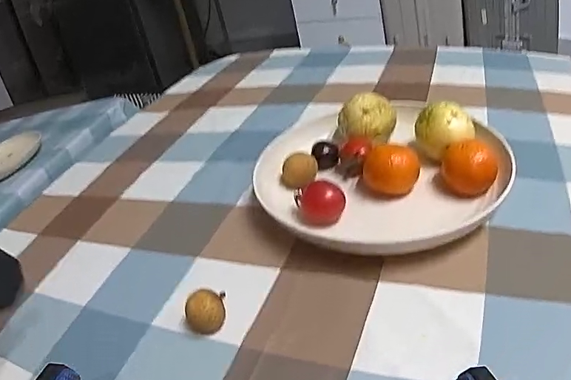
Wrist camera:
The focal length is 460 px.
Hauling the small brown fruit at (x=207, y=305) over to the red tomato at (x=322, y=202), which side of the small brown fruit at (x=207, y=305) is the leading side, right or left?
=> right
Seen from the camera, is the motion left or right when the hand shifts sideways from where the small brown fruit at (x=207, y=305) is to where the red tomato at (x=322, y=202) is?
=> right
